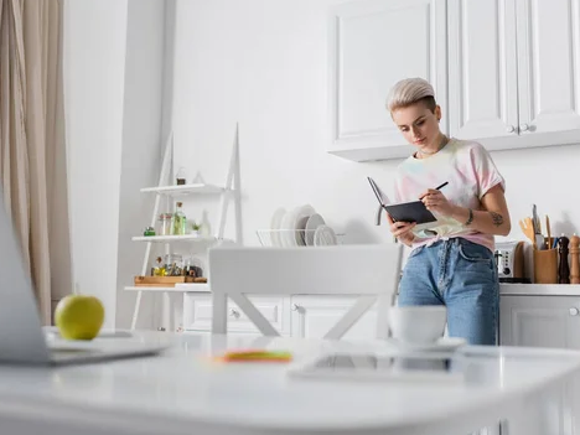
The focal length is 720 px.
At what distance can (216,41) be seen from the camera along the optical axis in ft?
13.7

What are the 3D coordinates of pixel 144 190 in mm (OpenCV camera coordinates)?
(-780, -146, 3885)

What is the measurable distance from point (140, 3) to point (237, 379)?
3.80 m

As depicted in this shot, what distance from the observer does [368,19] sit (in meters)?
3.29

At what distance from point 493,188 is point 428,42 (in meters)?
1.10

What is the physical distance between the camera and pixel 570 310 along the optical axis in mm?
2557

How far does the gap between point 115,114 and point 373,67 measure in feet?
5.01

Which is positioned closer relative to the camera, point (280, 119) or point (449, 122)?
point (449, 122)

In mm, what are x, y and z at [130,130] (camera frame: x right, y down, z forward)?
(-881, -480, 4013)

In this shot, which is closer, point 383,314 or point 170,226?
point 383,314

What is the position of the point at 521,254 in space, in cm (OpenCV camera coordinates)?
(100, 16, 309)

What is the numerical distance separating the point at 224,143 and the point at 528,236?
1767mm

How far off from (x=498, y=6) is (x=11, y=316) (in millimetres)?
2733

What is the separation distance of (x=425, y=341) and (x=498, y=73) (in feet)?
7.47

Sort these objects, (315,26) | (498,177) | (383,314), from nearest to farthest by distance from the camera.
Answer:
(383,314), (498,177), (315,26)

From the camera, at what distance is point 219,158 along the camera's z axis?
4.05 meters

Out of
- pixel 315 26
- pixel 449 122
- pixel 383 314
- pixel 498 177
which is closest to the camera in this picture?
pixel 383 314

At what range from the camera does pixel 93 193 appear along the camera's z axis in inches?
156

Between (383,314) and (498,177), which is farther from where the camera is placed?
(498,177)

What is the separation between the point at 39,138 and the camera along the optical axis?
3.86 metres

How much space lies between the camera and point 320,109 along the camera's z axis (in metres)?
3.78

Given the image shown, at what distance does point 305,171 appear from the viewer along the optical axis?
149 inches

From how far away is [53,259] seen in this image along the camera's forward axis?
159 inches
